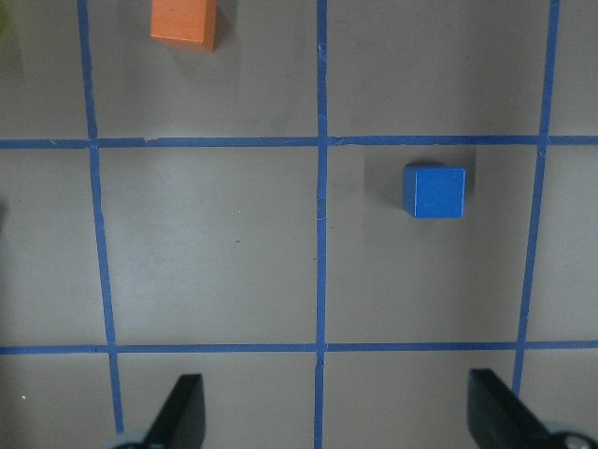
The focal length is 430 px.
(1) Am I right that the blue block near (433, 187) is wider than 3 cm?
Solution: Yes
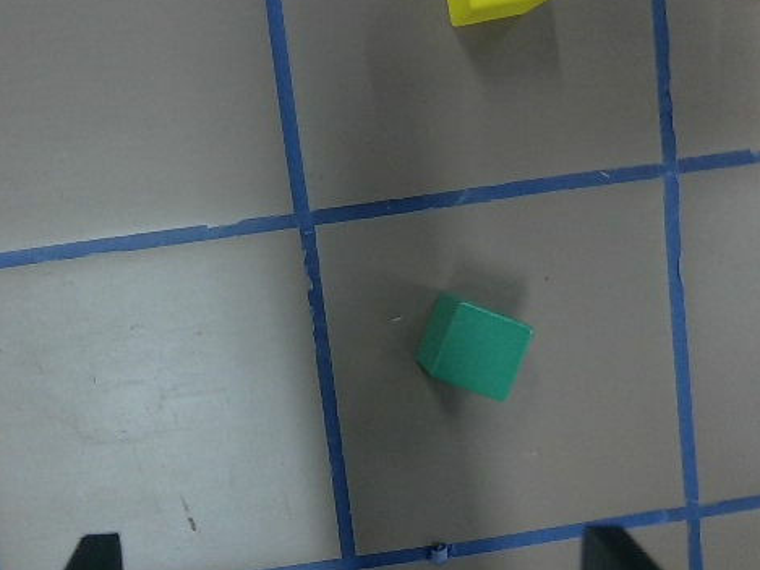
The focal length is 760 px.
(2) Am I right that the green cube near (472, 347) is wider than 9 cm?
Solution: No
